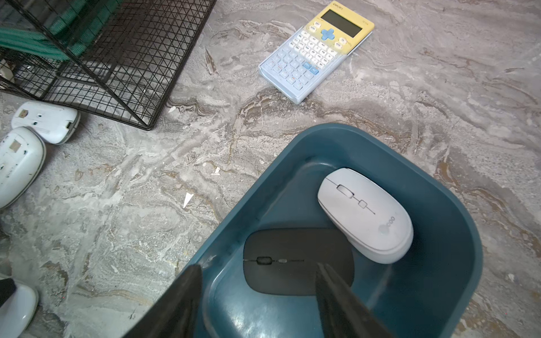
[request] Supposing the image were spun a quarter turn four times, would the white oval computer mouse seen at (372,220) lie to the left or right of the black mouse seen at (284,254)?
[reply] Right
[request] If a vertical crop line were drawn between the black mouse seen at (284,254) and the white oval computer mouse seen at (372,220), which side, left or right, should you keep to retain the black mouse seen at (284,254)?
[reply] Left
